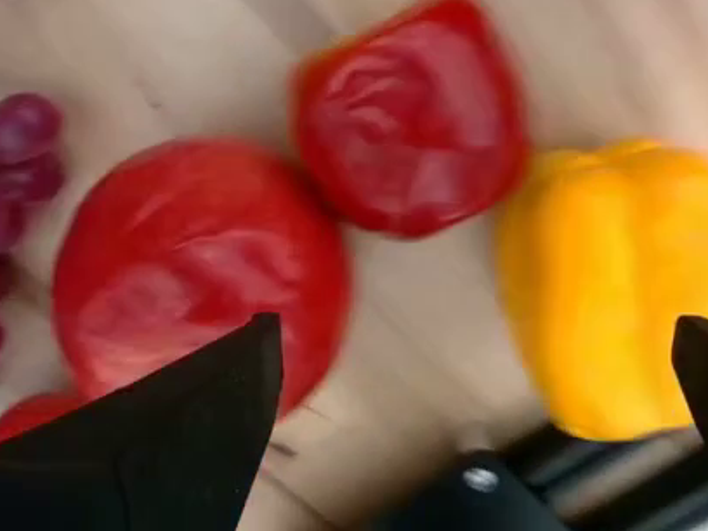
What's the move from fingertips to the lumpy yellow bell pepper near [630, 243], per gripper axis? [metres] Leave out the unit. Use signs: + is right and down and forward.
[+0.040, -0.004, +0.039]
